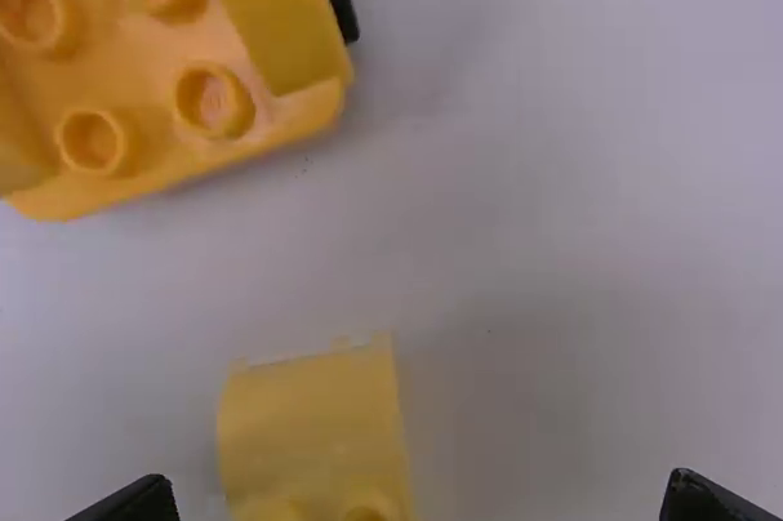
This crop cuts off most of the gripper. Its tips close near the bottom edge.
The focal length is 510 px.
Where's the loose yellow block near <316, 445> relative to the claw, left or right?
Left
